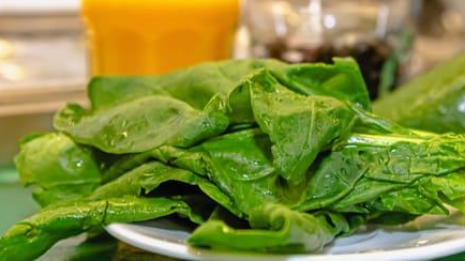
The spinach leaf at 139,125 is how far from the camera, in centimeters?
=> 57 centimetres
